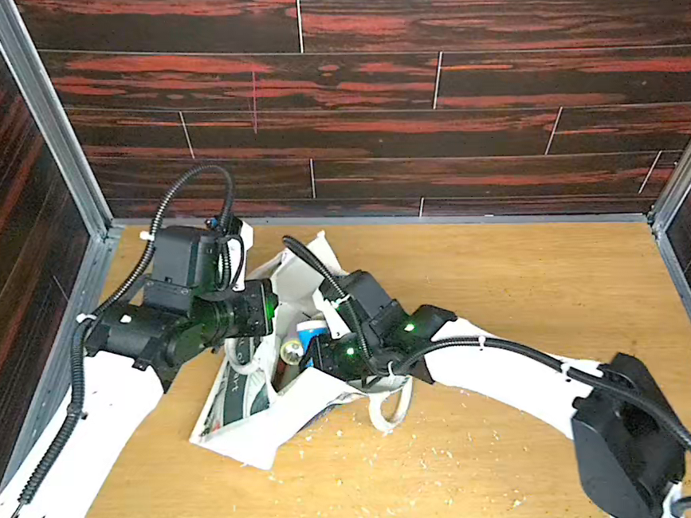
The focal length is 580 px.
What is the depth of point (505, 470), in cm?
89.6
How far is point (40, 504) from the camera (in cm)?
42.1
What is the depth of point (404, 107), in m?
1.009
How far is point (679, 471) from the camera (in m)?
0.537
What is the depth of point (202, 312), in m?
0.608
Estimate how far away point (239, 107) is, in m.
1.028
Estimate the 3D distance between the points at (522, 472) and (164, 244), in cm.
64.3
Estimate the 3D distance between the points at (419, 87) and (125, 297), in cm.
63.6
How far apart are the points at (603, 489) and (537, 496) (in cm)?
37.9
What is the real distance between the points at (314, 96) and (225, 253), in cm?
47.2
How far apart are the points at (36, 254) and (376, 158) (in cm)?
63.2
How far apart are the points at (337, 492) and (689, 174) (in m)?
0.891
